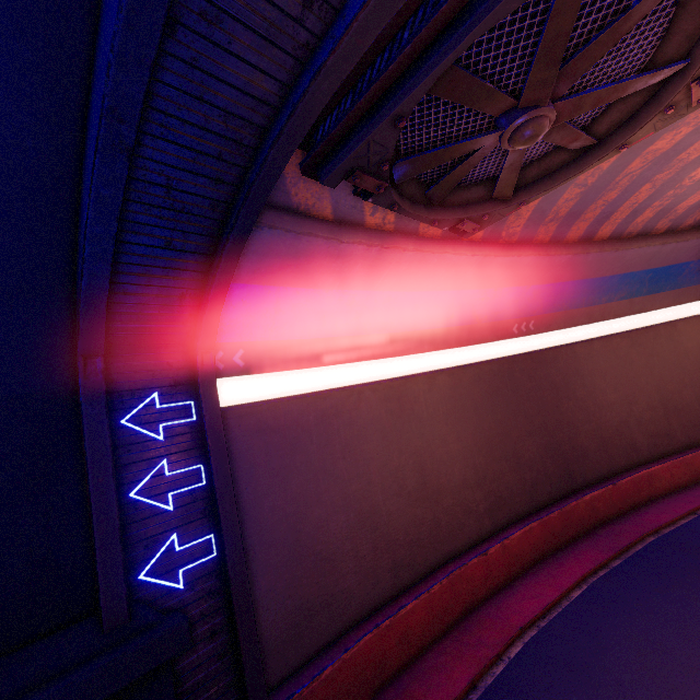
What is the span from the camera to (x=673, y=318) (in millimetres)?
19344

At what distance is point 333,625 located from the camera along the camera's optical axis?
9.04 m

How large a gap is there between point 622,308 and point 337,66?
1951 cm

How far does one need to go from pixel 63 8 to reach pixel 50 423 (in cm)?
599

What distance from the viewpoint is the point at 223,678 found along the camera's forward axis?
6.78 m

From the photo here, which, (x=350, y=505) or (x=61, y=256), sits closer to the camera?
(x=61, y=256)

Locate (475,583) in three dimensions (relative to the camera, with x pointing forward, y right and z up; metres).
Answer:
(11.33, 4.05, -7.56)

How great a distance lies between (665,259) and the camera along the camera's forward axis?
16984 millimetres

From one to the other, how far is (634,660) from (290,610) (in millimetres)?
8060

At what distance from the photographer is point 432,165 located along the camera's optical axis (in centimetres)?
668

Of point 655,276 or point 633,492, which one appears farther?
point 655,276

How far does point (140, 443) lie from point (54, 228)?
409 centimetres

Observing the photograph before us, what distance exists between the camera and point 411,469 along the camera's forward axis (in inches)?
471

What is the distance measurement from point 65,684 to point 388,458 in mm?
8538

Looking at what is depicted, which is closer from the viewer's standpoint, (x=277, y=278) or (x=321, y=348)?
(x=277, y=278)

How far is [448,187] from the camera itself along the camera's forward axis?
25.8 feet

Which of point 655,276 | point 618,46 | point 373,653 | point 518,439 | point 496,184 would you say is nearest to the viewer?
point 618,46

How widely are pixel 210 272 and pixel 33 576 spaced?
19.1ft

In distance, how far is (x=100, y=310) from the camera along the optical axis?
246 inches

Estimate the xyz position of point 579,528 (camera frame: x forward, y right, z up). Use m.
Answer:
(14.03, 9.19, -7.17)

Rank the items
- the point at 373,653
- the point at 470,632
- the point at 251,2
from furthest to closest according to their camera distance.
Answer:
the point at 470,632, the point at 373,653, the point at 251,2

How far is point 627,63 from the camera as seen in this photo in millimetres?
5961

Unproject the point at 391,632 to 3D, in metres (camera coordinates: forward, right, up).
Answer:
(9.32, 1.09, -7.53)
